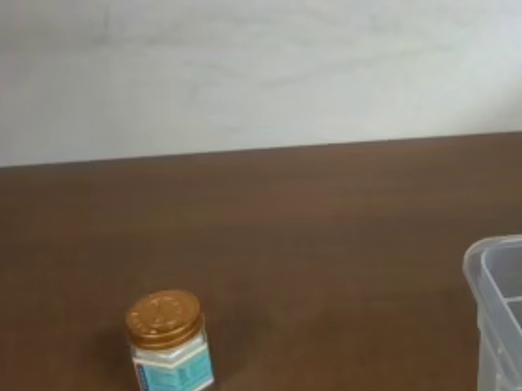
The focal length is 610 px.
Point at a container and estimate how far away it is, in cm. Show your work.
Location: (164, 319)
Edge pixels: (131, 353), (206, 341)
Apparent span = √((206 - 131)² + (353 - 341)²) = 76 px
True span ≈ 3.8 cm
Distance from the camera = focal length · true span / apparent span = 610 · 3.8 / 76 = 30.5 cm
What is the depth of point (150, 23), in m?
0.558
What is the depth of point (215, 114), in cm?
60.6
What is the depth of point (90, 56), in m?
0.568
